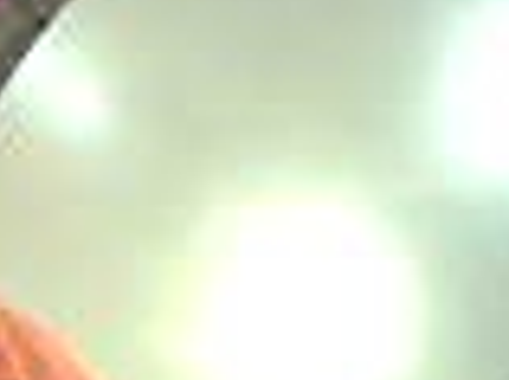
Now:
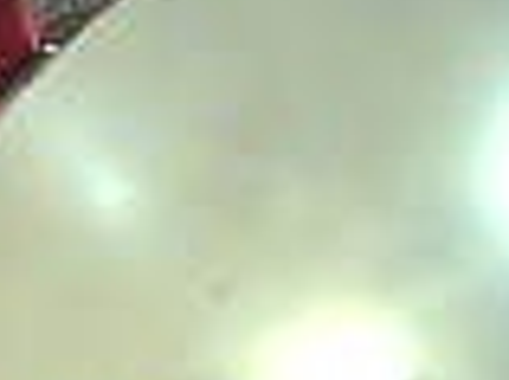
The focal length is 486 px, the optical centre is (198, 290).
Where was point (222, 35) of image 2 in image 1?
out of view
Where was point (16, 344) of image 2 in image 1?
[88, 244]
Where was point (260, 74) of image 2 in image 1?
[273, 26]
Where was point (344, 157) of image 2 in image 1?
[342, 101]
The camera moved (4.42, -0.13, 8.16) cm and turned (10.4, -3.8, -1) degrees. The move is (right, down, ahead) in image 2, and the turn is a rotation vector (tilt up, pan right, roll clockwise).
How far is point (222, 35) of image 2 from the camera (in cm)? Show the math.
In image 1: out of view, so can't triangulate
Depth by eye ≈ 32.2 cm
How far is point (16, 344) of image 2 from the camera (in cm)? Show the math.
In image 1: (88, 244)
Lens distortion: too large to triangulate
Depth by eye ≈ 25.1 cm
